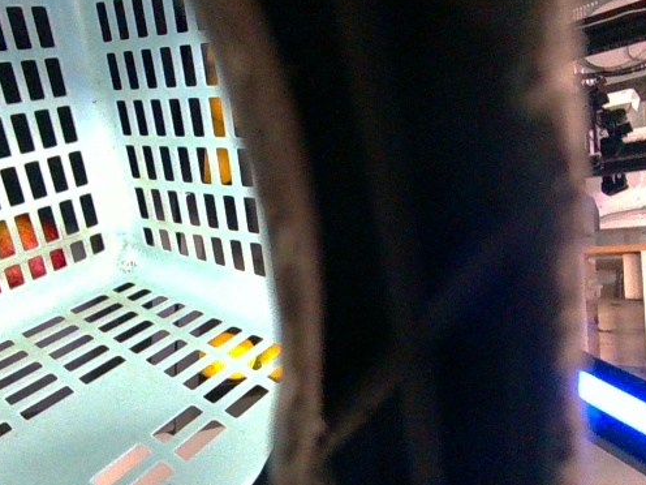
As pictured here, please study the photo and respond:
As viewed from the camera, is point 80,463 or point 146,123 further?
point 146,123

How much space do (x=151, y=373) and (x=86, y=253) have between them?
0.350ft

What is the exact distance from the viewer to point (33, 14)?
0.275 meters

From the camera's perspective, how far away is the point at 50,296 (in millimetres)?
308

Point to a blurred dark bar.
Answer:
(414, 245)

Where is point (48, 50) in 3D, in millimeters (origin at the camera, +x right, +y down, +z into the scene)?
(-153, -107, 286)

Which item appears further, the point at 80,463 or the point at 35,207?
the point at 35,207

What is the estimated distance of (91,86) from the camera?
0.305 metres

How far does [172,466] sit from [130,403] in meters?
0.046

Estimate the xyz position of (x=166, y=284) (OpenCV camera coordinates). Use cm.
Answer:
(-10.2, 2.7, 33.4)

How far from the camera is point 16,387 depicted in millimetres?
255

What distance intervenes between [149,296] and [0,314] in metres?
0.082

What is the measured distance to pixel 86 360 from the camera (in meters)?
0.270

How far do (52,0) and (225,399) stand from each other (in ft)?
0.763

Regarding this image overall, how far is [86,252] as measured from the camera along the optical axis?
0.323m

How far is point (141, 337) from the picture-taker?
28.6 centimetres

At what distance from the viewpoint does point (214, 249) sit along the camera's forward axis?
307mm
